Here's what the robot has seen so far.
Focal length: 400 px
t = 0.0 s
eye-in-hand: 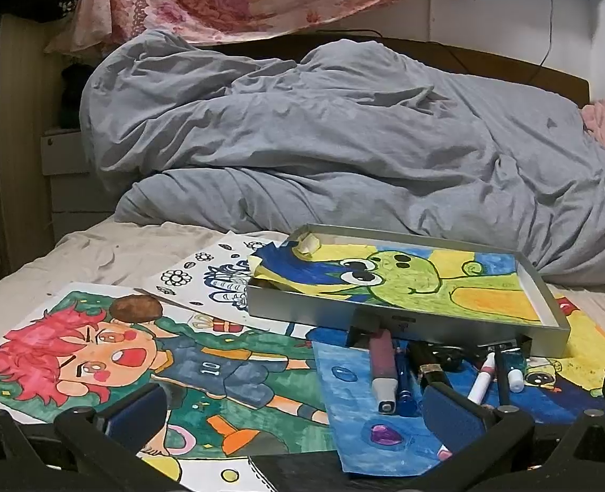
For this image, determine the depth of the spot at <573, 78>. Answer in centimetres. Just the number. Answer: 121.4
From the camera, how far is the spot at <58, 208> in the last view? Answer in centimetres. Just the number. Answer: 112.7
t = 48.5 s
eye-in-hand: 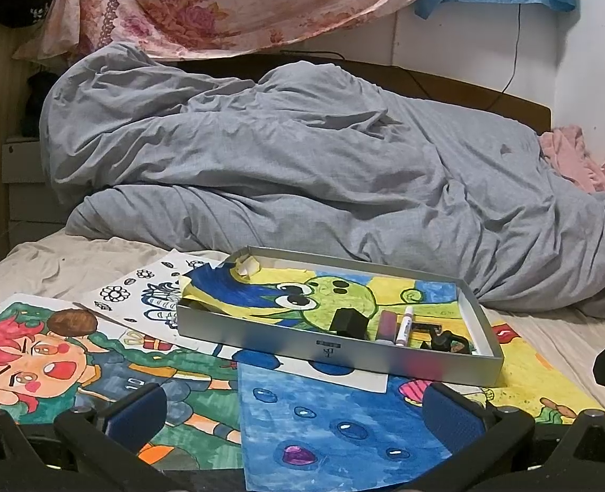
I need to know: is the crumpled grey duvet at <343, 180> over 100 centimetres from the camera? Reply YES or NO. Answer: NO.
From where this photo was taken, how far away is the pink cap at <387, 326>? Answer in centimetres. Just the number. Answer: 45.1
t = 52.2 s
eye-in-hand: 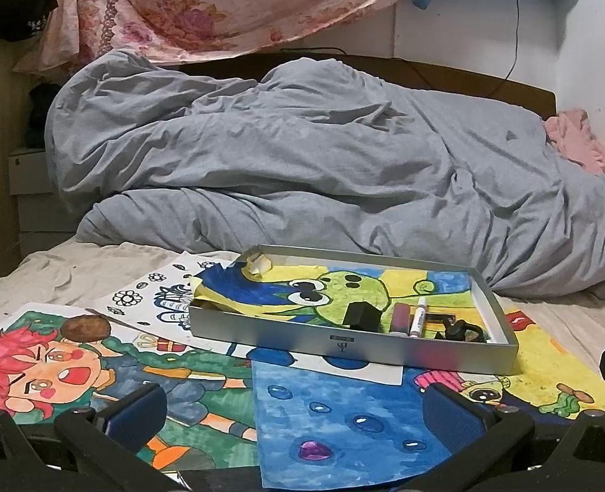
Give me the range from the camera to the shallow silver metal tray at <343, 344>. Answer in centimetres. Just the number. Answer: 38.1
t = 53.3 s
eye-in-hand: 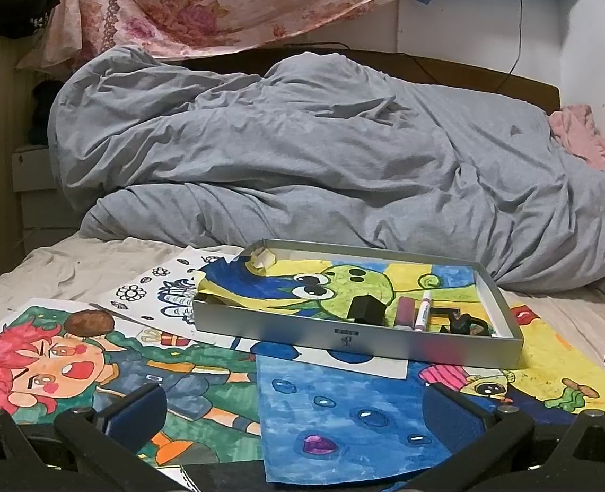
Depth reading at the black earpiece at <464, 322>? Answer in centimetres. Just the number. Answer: 39.3
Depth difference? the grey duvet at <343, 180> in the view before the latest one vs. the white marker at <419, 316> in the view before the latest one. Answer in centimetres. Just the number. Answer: 21.1
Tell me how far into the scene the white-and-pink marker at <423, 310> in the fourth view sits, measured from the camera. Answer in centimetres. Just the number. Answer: 45.2
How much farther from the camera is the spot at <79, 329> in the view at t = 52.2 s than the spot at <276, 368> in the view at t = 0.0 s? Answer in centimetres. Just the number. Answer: 5.8
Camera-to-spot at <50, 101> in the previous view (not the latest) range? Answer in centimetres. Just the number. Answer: 105.1
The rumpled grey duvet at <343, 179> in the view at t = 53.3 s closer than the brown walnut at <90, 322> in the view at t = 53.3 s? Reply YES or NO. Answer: NO.
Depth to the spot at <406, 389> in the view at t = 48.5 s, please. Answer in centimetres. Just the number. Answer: 35.8
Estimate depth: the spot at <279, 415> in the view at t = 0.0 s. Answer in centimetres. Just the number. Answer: 27.6
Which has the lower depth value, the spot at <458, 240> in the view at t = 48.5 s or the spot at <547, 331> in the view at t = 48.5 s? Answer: spot at <547, 331> in the view at t = 48.5 s
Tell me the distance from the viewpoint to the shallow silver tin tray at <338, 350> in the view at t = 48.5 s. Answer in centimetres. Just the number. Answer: 38.0
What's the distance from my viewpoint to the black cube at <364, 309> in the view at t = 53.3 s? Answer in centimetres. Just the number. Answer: 41.7
